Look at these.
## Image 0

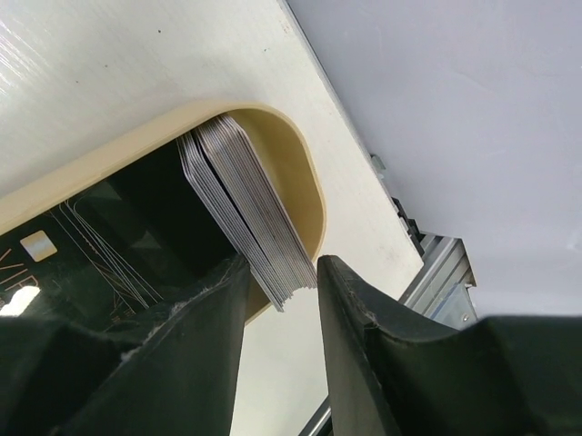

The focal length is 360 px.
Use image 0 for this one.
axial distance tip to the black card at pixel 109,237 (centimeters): 0.9
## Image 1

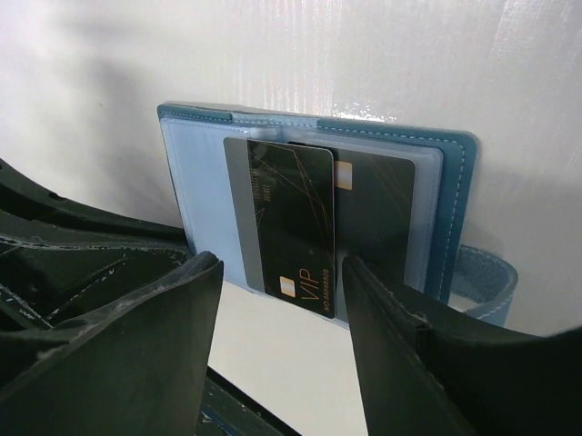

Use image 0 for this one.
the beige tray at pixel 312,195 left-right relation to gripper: right
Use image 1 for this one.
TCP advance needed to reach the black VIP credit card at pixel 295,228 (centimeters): 1.3
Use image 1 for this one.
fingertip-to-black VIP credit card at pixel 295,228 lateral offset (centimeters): right 0.6
